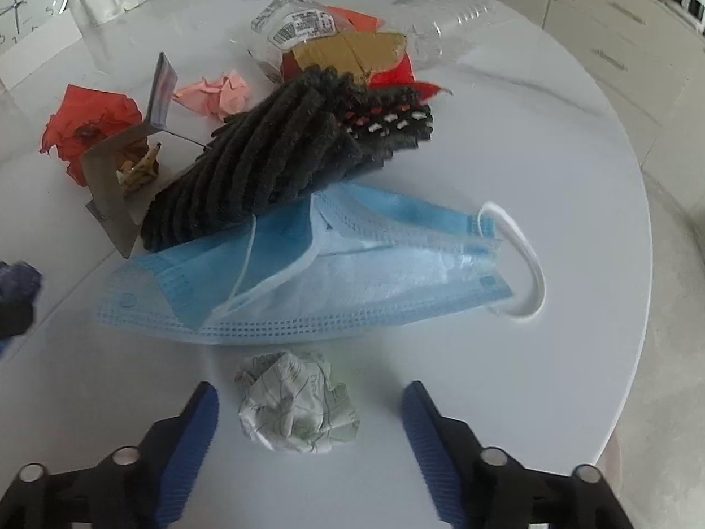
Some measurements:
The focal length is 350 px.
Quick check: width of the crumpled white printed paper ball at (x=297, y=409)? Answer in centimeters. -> Just about 3.8 centimeters.
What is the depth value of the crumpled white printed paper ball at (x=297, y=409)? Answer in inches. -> It's roughly 4.0 inches from the lens.
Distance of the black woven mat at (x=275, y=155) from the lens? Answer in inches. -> Roughly 3.4 inches from the viewpoint.
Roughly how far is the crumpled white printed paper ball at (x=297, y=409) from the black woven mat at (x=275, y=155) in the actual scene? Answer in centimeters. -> It's about 7.3 centimeters.
